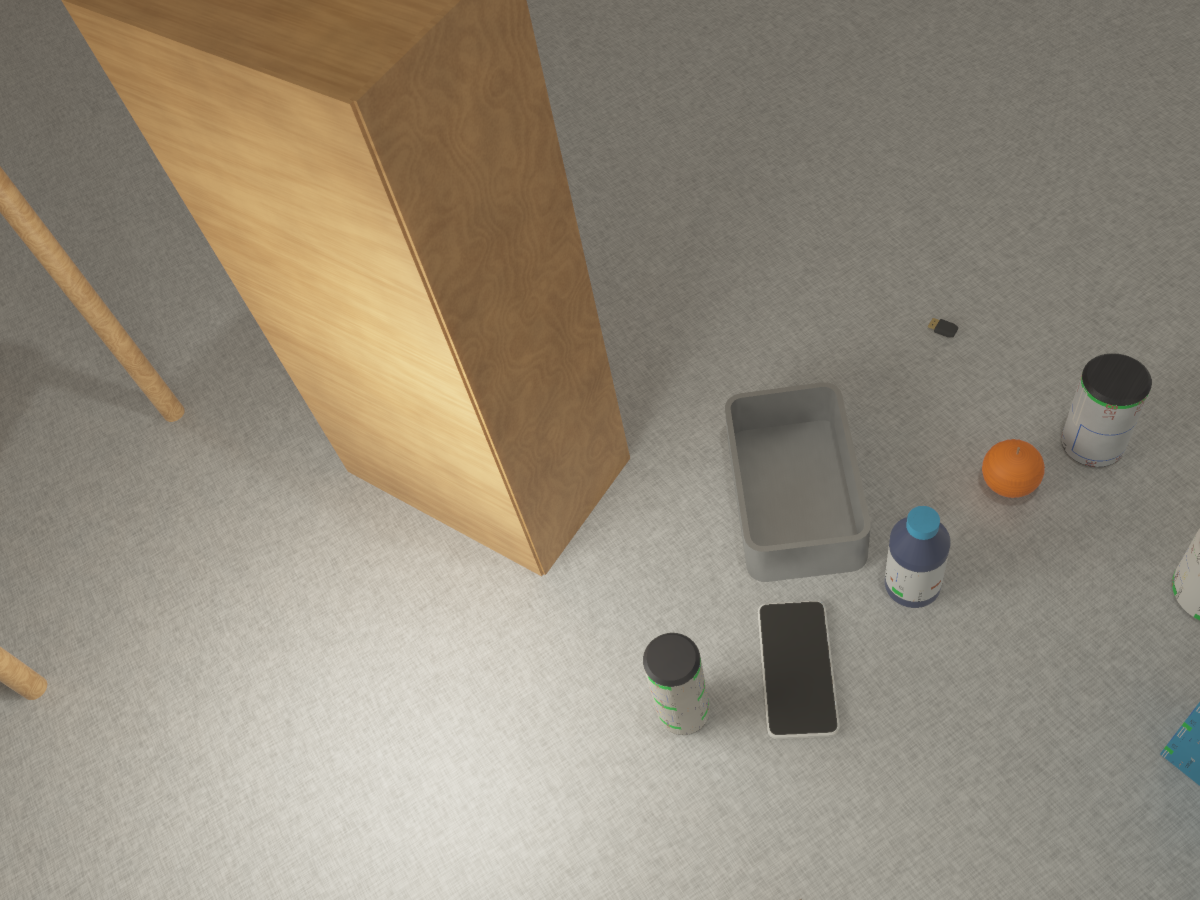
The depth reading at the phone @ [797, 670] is 115.1 centimetres.
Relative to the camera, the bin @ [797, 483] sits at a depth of 127.8 centimetres.
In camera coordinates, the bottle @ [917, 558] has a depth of 110.1 centimetres.
